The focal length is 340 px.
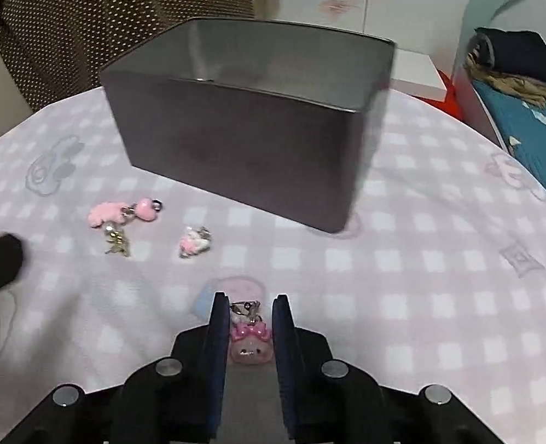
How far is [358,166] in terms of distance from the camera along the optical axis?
0.446ft

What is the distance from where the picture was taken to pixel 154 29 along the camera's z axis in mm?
488

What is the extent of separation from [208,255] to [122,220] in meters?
0.06

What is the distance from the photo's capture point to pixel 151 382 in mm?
65

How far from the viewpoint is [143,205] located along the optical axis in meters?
0.17

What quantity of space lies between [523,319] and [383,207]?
0.10m

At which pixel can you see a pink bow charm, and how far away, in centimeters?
(248,343), 12.3 centimeters

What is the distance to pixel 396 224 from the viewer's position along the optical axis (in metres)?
0.17

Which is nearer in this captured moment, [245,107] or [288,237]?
[245,107]

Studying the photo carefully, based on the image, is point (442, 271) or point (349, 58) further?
point (349, 58)

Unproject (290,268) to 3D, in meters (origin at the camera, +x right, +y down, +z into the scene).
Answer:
(0.008, 0.021, 0.151)

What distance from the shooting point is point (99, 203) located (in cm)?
18.2

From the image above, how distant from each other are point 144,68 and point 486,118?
3.151 ft

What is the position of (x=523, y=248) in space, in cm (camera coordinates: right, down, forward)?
(14.2, 1.5, 15.2)

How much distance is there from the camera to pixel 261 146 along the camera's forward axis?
0.14 m

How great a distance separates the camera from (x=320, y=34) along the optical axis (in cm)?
17.8

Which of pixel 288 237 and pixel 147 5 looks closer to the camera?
pixel 288 237

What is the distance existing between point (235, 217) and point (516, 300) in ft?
0.50
